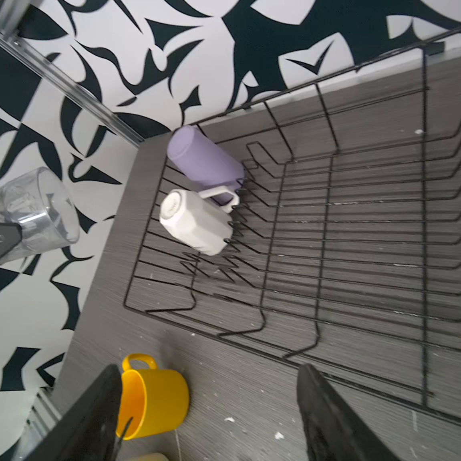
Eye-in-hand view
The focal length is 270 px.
Is the lilac tumbler beyond where the jaws end up after a 7.8 in advance along their pointing direction? Write 1 for yes and 0 for no.
Answer: 1
Determine how far the end effector tips are from the yellow mug. Use inches. Just the number.
Answer: 13.2
Compute the lateral displacement of the lilac tumbler from the center of the fingertips. Use inches.
Answer: left: 1.0
